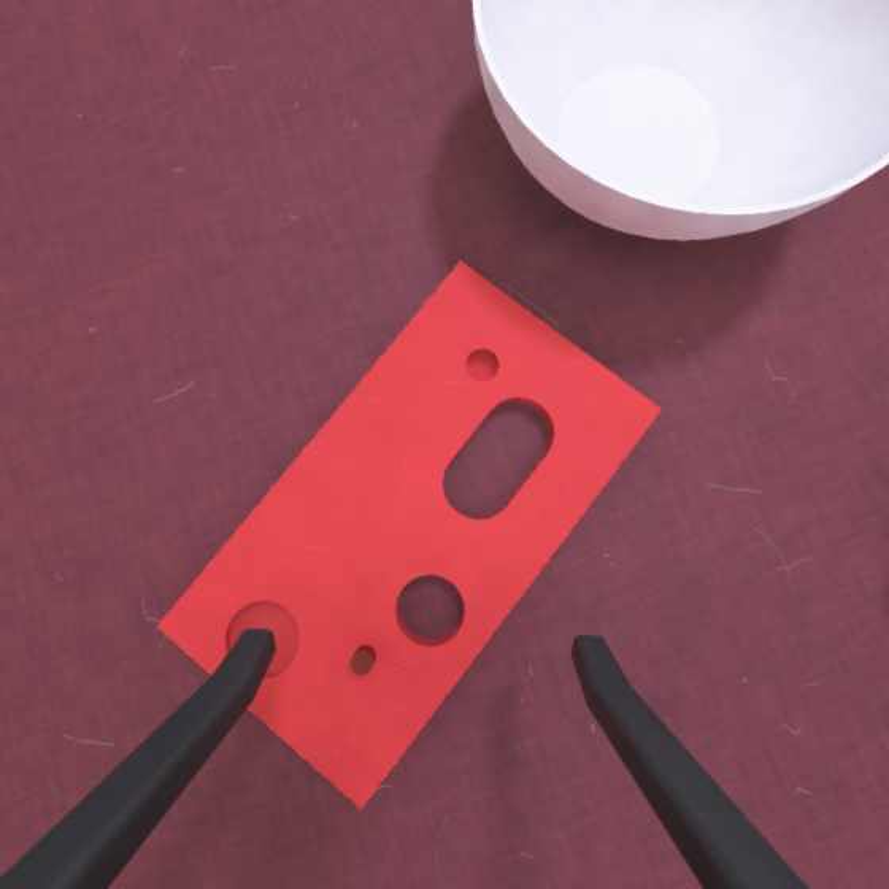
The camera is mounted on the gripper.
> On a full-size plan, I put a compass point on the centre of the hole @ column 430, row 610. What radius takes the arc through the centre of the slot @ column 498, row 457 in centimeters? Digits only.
7.1
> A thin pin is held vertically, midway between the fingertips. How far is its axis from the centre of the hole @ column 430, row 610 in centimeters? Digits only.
0.4
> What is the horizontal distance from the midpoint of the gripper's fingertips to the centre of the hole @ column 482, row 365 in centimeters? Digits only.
10.4
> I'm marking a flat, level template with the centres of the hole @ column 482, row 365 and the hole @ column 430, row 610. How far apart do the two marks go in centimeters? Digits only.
10.8
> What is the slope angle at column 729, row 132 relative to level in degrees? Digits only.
39
